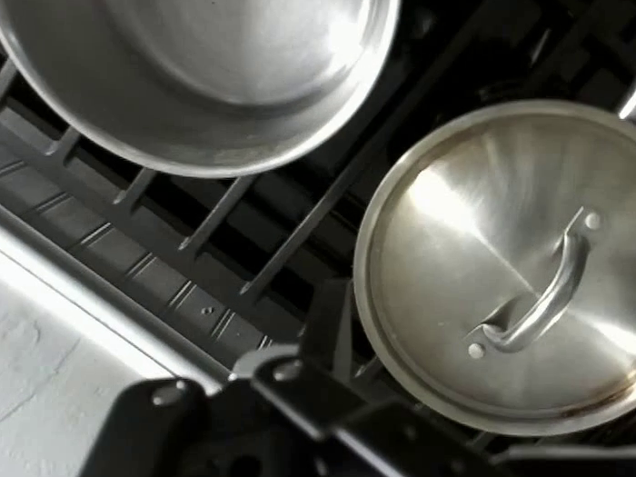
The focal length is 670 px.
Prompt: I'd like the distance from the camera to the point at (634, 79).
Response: 0.383 metres

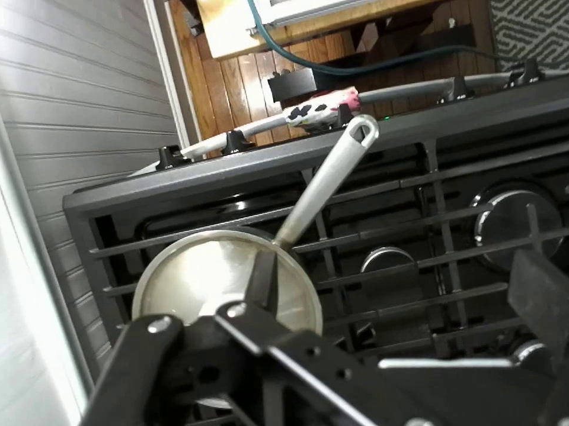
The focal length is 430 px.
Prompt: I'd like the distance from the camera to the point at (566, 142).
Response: 0.503 metres

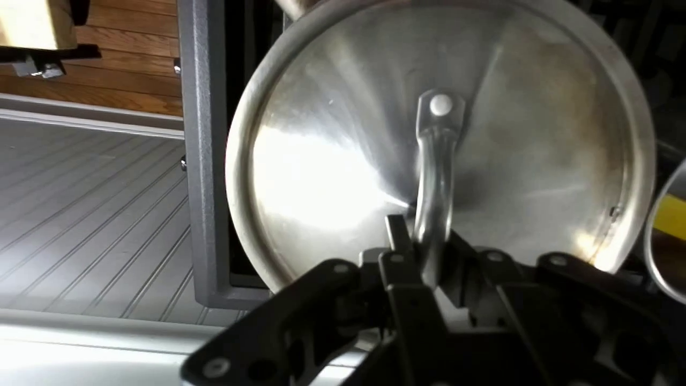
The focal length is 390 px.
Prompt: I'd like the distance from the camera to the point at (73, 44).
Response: 0.359 metres

